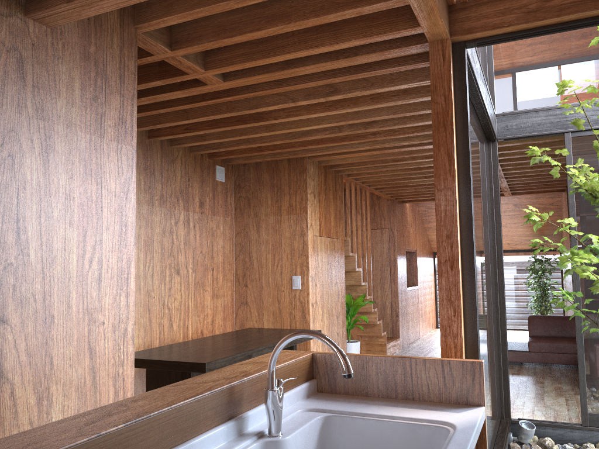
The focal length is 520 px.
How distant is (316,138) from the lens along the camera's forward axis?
4.49 metres

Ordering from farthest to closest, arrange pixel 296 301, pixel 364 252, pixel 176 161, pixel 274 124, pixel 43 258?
1. pixel 364 252
2. pixel 296 301
3. pixel 176 161
4. pixel 274 124
5. pixel 43 258

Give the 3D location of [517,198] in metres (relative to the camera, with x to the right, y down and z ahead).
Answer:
(3.57, -0.50, 8.85)

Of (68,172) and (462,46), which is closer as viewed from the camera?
(68,172)

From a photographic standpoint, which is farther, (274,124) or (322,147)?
(322,147)

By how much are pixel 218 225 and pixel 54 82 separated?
3.20 m

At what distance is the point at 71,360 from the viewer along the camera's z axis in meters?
1.88

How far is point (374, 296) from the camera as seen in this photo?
8.07m

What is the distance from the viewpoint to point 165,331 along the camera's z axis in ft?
13.9

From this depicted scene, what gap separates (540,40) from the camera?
4.25m

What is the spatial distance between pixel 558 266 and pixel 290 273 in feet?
8.15

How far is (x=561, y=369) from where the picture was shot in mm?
6118

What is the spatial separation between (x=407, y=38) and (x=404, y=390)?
1692 mm

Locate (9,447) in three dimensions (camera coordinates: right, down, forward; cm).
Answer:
(-49, 36, 85)

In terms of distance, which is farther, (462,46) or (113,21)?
(462,46)

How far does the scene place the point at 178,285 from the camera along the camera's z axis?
443 centimetres

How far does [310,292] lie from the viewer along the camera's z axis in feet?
16.1

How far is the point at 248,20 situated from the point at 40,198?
121 cm

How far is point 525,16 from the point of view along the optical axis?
231 cm

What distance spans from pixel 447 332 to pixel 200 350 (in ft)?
5.56

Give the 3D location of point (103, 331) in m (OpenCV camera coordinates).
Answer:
(-0.80, 0.41, 2.02)

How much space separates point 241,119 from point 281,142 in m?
0.61

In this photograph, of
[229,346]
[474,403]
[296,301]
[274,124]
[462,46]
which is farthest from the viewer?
[296,301]
